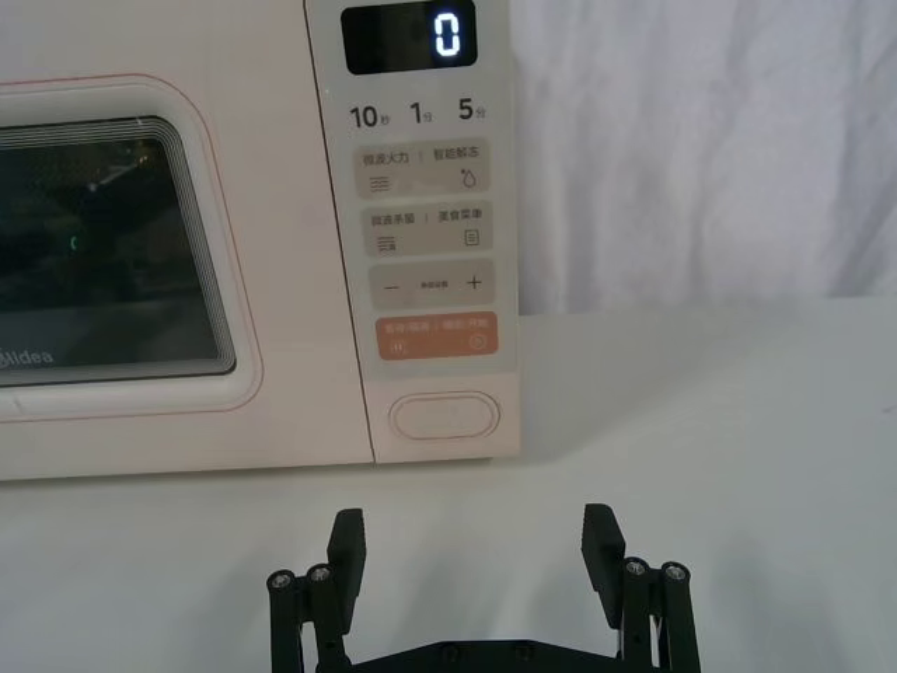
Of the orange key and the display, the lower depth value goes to the display.
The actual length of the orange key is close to 59 mm.
